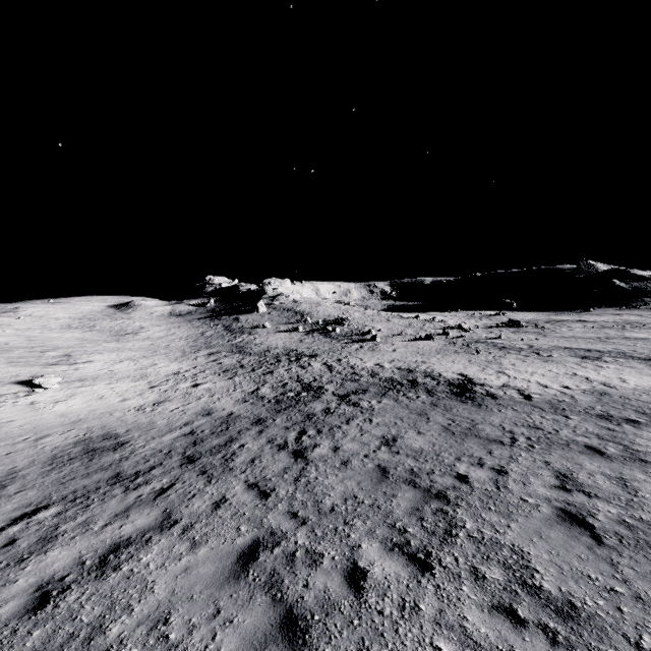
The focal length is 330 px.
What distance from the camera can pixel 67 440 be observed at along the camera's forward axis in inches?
545

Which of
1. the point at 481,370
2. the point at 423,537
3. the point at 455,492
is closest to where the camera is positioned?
the point at 423,537

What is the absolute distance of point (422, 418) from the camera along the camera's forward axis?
1338 cm

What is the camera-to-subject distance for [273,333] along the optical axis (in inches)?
2344

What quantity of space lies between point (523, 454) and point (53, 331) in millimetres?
71035

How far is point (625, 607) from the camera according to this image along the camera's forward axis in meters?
4.02

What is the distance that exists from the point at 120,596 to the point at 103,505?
4.03 meters

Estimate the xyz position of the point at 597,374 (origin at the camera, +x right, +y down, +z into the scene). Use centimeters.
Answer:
(1702, 309, 2036)

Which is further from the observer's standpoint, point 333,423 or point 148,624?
point 333,423

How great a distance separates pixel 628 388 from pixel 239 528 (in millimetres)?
19866

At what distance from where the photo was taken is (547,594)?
431 cm

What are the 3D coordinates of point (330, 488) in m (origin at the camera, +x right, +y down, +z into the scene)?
(0.11, 3.98, 7.93)

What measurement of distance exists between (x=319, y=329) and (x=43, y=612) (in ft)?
186

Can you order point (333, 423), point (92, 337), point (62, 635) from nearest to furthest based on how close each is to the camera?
1. point (62, 635)
2. point (333, 423)
3. point (92, 337)

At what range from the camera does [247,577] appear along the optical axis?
5098 millimetres

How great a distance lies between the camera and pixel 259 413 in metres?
16.9

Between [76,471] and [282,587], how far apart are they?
31.1 ft

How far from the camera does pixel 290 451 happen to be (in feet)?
35.8

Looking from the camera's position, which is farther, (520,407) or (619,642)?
(520,407)

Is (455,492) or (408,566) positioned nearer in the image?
(408,566)

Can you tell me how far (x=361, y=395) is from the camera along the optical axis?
1909 centimetres

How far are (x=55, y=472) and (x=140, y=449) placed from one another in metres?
2.60

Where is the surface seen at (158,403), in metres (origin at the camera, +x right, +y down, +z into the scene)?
(-10.35, 4.81, 20.12)
